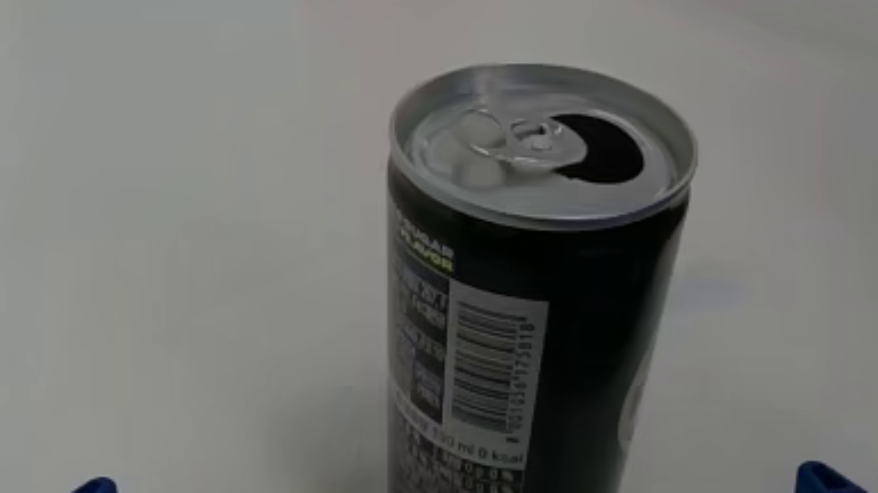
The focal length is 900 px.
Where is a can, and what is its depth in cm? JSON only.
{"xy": [532, 256], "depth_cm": 13.7}
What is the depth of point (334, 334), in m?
0.260
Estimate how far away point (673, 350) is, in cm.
26.0
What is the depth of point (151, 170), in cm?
32.8
